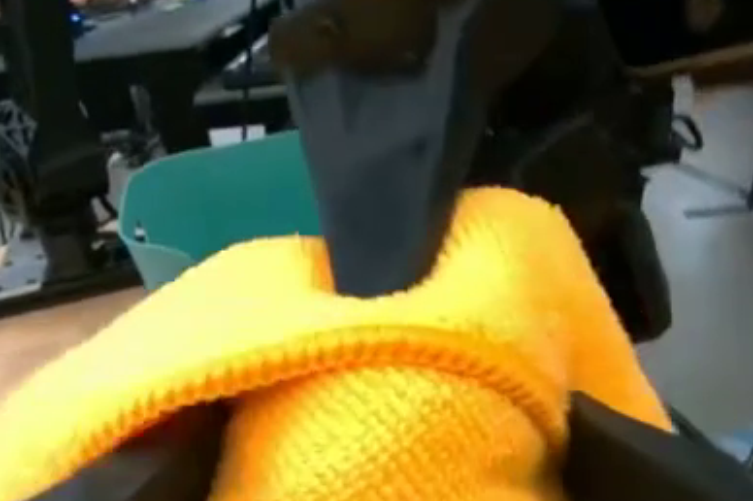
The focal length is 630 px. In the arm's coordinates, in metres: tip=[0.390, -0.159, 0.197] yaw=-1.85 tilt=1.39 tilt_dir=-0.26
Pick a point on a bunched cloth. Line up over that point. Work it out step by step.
Bunched cloth: pixel (389, 418)
Where the gripper would land: (393, 436)
Gap right in the image ≈ -0.001 m
Gap up in the image ≈ -0.022 m, ignoring height (the point only appears above the landing spot because of the viewpoint)
Image right, in the arm's axes = (cos(yaw), sin(yaw)) = (cos(-1.85), sin(-1.85)) = (-0.276, -0.961)
Image up, in the arm's axes = (-sin(yaw), cos(yaw)) = (0.961, -0.276)
Move = gap right · image right + gap up · image up = -0.001 · (-0.276, -0.961) + (-0.022) · (0.961, -0.276) = (-0.021, 0.007) m
Goal = tip + move = (0.390, -0.159) + (-0.021, 0.007) = (0.369, -0.152) m
Distance to move = √((-0.021)² + 0.007²) = 0.022 m
Lined up already (within 0.02 m)? 0.022 ≥ 0.02, so no
